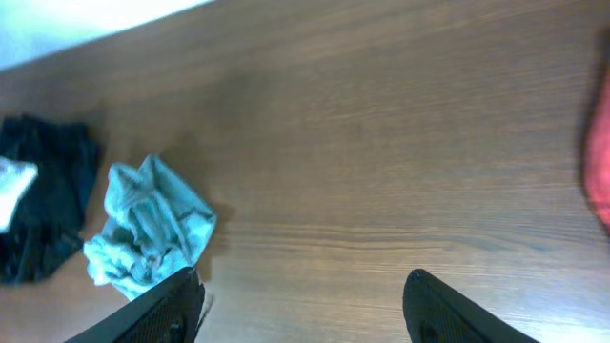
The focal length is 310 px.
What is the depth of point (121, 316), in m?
0.063
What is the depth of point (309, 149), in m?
0.440
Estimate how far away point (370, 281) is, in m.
0.390
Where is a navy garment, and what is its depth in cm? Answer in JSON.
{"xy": [41, 241], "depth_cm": 53.2}
